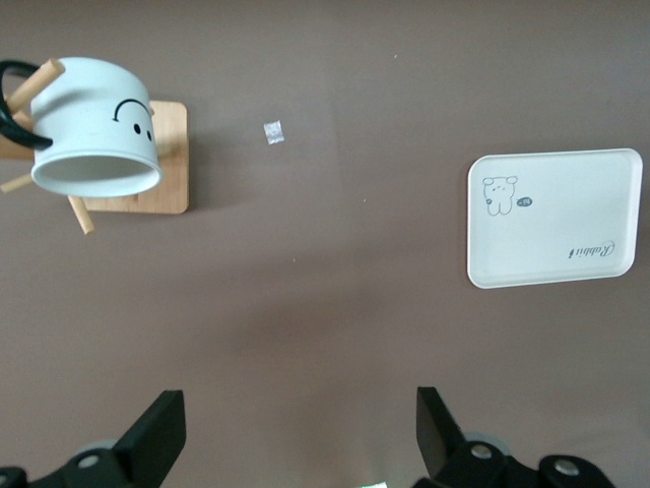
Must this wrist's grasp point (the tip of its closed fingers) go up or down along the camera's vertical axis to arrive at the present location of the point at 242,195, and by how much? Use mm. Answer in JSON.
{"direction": "up", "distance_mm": 142}

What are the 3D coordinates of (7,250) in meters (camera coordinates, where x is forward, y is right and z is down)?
(0.577, -0.475, 0.004)

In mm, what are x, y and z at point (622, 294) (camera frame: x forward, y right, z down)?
(701, 529, 83)

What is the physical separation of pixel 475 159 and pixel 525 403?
0.456m

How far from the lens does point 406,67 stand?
1.947 ft

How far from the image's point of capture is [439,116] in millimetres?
612

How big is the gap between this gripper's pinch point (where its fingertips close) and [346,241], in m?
0.473

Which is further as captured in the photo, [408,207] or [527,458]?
[527,458]

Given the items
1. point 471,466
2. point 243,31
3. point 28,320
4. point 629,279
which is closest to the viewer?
point 471,466

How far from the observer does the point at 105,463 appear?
0.102 m

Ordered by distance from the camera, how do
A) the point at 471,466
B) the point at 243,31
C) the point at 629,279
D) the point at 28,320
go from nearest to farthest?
the point at 471,466
the point at 243,31
the point at 28,320
the point at 629,279

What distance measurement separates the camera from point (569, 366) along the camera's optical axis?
71.6 centimetres

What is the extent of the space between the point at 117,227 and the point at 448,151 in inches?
20.61

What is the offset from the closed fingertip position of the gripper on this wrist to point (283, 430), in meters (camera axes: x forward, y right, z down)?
(0.512, -0.066, 0.253)

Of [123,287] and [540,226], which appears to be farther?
[540,226]

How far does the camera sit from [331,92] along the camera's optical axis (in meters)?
0.588

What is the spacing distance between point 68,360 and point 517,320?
2.452 feet

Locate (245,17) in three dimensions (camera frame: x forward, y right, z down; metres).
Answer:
(0.558, -0.119, -0.329)

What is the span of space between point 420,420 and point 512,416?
2.300 ft

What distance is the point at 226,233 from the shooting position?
608 mm

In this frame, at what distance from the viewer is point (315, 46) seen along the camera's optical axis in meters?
0.575

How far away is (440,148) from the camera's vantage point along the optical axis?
2.036 feet

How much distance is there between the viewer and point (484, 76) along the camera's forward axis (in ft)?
1.995

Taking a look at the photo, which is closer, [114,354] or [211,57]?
[211,57]

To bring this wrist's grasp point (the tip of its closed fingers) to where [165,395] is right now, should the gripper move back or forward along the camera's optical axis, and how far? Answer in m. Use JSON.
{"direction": "back", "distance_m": 0.025}

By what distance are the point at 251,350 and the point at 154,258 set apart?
21.0cm

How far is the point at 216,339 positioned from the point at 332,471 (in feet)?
1.057
